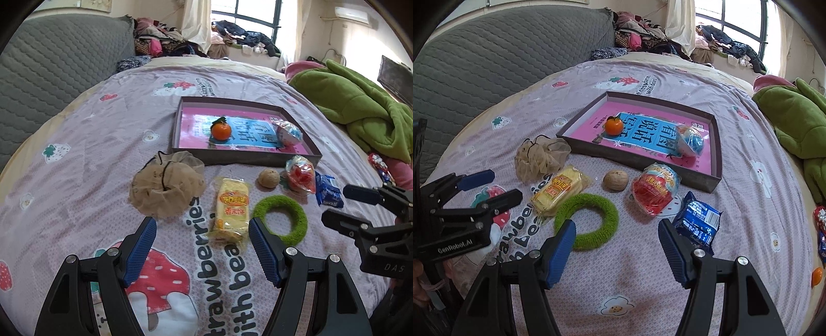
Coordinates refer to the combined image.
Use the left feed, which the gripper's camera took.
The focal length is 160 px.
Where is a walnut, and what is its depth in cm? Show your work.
Location: (269, 177)
Edge pixels: (265, 188), (272, 168)
Span in the image = sqrt((272 - 265)**2 + (188 - 168)**2) = 21 px
True span ~ 3.0 cm
Distance from the camera = focal length * true span / span in the image = 160 * 3.0 / 21 = 22.9 cm
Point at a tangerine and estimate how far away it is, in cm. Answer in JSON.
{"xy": [221, 130], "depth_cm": 29.0}
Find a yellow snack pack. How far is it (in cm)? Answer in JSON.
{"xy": [232, 206], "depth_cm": 18.0}
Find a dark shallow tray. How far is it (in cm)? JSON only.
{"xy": [245, 156], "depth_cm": 25.4}
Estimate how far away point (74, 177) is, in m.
0.21
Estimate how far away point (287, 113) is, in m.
0.39
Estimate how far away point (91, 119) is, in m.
0.33
